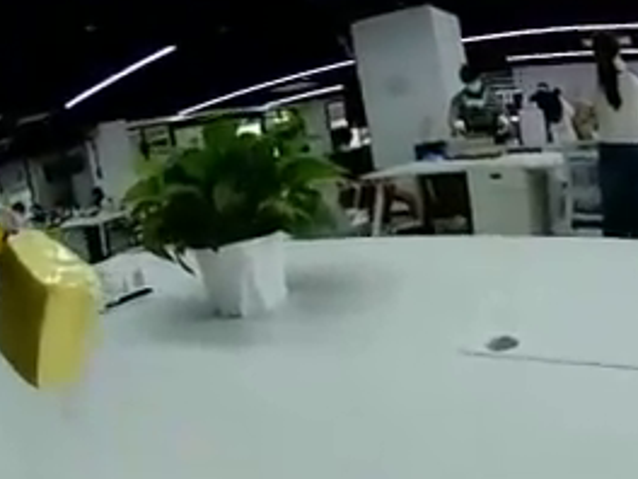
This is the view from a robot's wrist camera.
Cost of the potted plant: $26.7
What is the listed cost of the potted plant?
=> $26.7
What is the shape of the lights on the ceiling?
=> Long, thin strips
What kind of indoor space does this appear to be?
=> It appears to be an open-plan office with desks and people in the background.
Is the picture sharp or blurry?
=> Blurry
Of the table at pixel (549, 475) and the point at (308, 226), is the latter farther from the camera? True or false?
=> True.
